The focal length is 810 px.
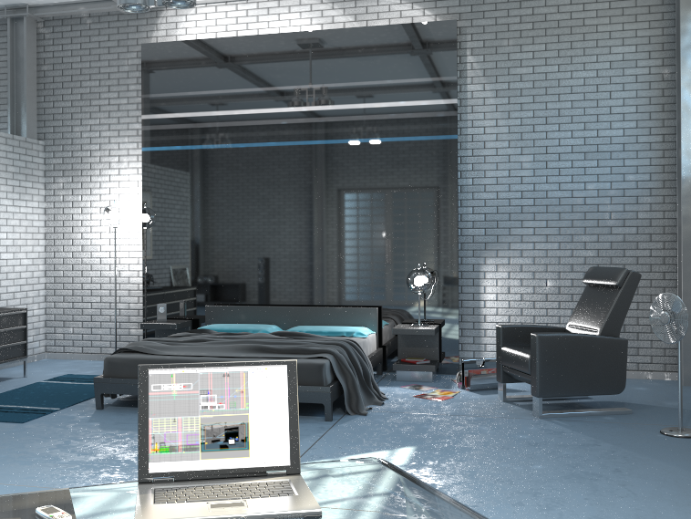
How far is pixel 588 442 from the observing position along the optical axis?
532 cm

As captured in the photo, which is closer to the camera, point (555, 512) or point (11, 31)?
point (555, 512)

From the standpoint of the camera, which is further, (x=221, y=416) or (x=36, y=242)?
(x=36, y=242)

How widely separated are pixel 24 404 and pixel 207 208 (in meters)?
2.94

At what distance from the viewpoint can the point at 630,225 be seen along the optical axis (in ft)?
25.6

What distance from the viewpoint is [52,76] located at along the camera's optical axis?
909 cm

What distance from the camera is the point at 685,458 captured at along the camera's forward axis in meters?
4.95

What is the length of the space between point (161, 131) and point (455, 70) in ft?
10.4

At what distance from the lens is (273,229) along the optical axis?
8406mm

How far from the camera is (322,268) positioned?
8308 millimetres

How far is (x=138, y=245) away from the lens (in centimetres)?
890

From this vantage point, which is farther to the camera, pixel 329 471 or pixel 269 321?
pixel 269 321

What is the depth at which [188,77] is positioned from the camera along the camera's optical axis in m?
8.58

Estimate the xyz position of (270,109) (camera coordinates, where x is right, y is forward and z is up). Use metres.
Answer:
(-0.79, 8.40, 1.56)

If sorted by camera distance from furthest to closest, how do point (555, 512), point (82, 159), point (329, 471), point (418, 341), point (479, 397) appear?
point (82, 159) > point (418, 341) > point (479, 397) > point (555, 512) > point (329, 471)

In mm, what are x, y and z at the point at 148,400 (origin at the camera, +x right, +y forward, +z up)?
(-463, 1882, -331)

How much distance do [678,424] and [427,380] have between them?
8.30 feet

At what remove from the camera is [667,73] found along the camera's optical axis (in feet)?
25.3

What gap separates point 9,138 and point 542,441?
6.32 meters

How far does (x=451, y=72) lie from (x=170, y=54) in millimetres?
3019

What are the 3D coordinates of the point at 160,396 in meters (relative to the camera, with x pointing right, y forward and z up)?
(-0.44, 1.89, -0.32)

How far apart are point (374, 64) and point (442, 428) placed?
400 cm

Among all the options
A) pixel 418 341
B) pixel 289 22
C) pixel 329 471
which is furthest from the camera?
pixel 289 22
